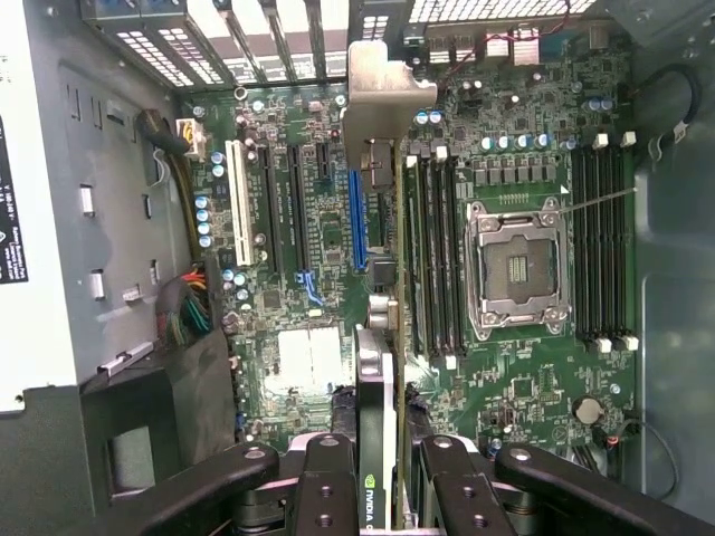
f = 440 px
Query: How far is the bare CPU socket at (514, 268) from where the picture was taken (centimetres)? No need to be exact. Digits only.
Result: 32
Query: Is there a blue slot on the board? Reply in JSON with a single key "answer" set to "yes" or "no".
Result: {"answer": "yes"}
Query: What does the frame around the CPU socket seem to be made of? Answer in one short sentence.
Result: It seems to be made of metal.
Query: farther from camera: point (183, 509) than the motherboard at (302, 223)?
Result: No.
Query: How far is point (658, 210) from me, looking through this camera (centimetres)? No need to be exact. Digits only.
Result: 31
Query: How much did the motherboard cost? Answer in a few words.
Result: Can't tell from the photo.
